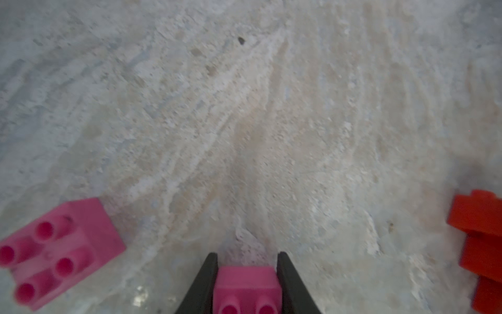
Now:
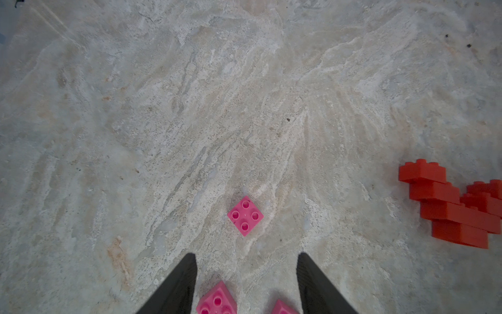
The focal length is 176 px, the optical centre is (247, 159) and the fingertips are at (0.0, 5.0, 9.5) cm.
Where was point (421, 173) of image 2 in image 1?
out of view
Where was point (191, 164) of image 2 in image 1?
out of view
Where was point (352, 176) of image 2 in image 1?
[353, 197]
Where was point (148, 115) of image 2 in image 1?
out of view
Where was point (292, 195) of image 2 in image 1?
[210, 215]
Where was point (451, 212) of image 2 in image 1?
out of view
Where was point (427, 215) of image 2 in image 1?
[485, 309]
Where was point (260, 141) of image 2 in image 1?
[162, 75]
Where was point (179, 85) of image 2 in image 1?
out of view
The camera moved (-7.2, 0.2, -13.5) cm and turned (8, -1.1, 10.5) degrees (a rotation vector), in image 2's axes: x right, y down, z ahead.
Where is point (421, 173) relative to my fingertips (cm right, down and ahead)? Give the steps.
Same point in image 1: out of view, so can't triangulate
Depth by eye ≈ 21.2 cm
Right of the camera ≈ 21.1 cm
Down from the camera ≈ 1.5 cm
Offset = (right, down, depth) - fingertips = (21.1, 1.5, 21.2) - (0.0, 5.0, 9.5) = (21.1, -3.5, 11.7) cm
Between the fingers? no
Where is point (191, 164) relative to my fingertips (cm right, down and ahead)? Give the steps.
Same point in image 1: out of view, so can't triangulate
Depth by eye ≈ 23.5 cm
Right of the camera = (x - centre x) * depth / focal length = (191 - 247) * 23.5 / 176 = -7.5 cm
Down from the camera = (y - centre y) * depth / focal length = (164 - 159) * 23.5 / 176 = 0.7 cm
Offset = (right, down, depth) - fingertips = (-7.5, 0.7, 23.5) - (0.0, 5.0, 9.5) = (-7.5, -4.3, 14.0) cm
Between the fingers? no
